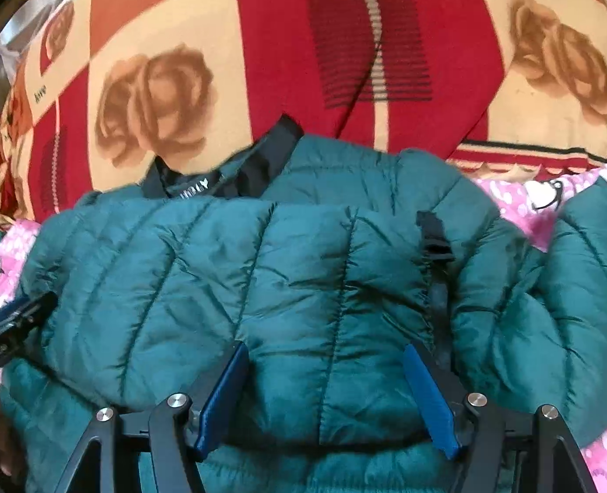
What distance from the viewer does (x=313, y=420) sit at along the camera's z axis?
91mm

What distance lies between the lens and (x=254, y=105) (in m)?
0.234

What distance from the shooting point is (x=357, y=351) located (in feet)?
0.356

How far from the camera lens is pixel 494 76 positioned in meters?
0.178

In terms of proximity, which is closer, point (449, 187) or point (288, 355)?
point (288, 355)

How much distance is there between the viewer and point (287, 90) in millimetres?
224

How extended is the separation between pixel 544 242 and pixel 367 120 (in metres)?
0.197

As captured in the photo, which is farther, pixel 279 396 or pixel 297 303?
pixel 297 303

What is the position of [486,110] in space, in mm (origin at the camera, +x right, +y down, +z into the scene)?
(172, -140, 193)

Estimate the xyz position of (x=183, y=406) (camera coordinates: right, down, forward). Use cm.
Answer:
(-3.7, 4.7, 6.5)

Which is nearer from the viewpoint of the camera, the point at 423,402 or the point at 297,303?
the point at 423,402

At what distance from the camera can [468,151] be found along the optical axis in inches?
8.27

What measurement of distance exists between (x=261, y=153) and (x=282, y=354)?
0.162 m

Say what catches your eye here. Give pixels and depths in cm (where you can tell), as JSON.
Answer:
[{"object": "buckle", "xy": [436, 242], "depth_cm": 13.2}, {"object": "collar", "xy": [250, 172], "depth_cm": 20.9}, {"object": "green sleeve", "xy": [604, 281]}]

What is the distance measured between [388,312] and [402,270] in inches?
0.93

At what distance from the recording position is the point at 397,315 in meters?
0.116

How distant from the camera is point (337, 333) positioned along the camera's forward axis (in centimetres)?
11.5

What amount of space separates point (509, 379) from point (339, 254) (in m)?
0.103
